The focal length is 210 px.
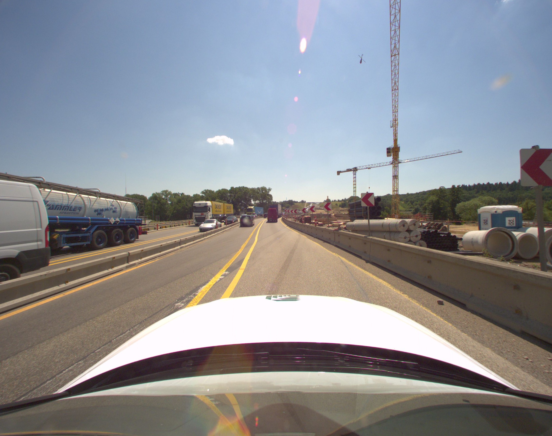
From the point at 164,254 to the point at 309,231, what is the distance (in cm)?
1121

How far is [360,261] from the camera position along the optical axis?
6769 millimetres

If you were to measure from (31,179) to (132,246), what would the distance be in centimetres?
506

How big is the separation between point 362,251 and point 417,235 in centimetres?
253

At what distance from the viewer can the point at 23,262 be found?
4.77m

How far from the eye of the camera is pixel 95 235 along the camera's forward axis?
10720mm

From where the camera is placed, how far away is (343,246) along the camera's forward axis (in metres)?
9.28

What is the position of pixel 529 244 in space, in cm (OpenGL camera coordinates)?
(1080, -118, -895)

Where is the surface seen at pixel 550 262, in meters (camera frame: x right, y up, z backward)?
(9.12, -1.52, -6.96)

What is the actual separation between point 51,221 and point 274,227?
75.1 ft

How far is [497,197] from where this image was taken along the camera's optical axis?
223ft

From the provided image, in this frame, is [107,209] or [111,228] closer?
[107,209]

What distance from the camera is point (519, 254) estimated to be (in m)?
8.69

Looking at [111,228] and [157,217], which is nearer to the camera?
[111,228]

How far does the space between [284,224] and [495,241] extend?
26968 mm

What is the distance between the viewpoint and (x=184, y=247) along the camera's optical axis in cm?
1107

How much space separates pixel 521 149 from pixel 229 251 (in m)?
9.15

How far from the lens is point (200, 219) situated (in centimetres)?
3303

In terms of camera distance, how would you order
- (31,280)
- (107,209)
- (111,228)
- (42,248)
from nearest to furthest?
1. (31,280)
2. (42,248)
3. (107,209)
4. (111,228)

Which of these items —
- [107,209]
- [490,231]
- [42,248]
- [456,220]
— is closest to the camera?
[42,248]

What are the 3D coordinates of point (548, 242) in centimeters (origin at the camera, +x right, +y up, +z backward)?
(920, -87, -706)

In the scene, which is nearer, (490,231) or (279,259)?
(279,259)

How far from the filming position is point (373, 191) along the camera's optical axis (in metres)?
7.18
